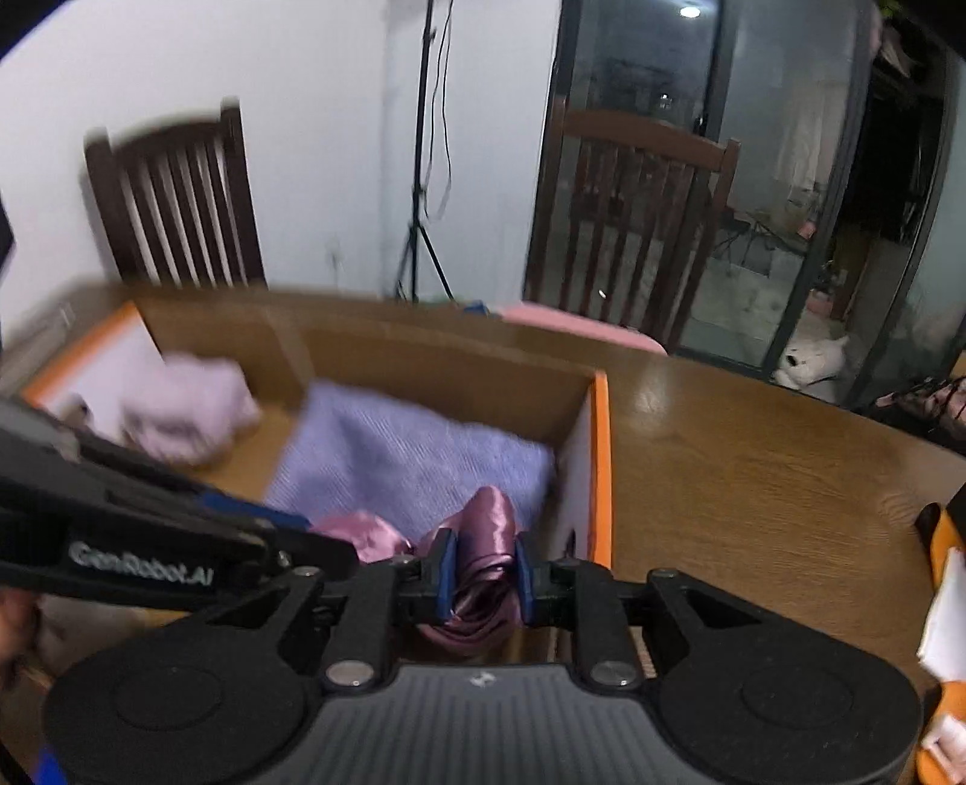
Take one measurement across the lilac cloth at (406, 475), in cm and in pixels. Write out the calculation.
Real size: about 12.7 cm
Endpoints: (291, 440), (537, 515)
Size in pixels = sqrt((537 - 291)^2 + (515 - 440)^2) = 257 px
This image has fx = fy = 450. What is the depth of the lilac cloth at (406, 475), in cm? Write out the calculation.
Depth = focal length * real size / size in pixels = 450 * 12.7 / 257 = 22.2 cm
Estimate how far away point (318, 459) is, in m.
0.204
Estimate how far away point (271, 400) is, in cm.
27.3
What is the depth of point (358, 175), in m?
1.311
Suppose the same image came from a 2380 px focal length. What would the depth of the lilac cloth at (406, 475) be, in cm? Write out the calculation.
Depth = focal length * real size / size in pixels = 2380 * 12.7 / 257 = 117.6 cm
